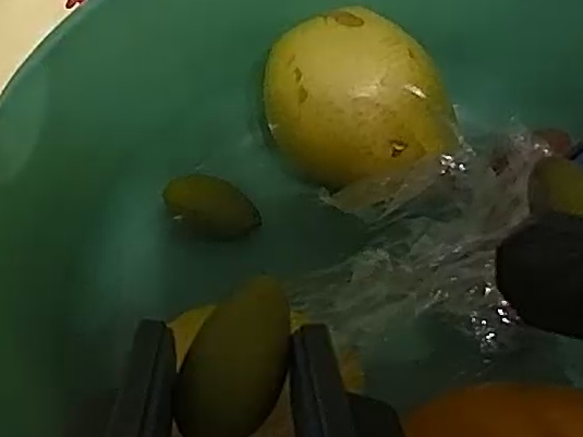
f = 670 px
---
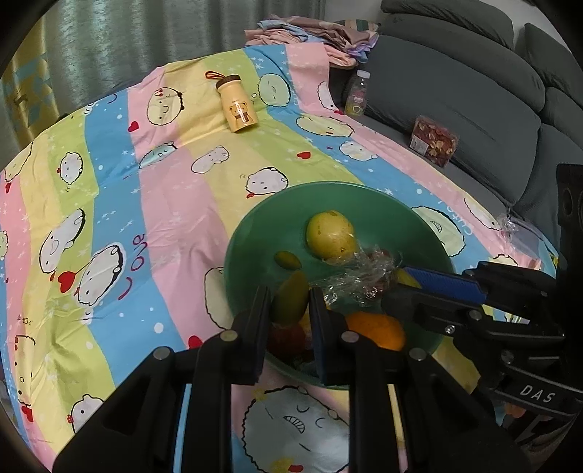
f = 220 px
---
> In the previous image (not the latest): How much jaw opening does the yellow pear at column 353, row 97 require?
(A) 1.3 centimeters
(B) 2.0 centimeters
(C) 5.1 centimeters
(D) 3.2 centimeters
C
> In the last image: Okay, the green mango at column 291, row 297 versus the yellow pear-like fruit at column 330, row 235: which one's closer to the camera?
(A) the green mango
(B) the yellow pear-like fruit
A
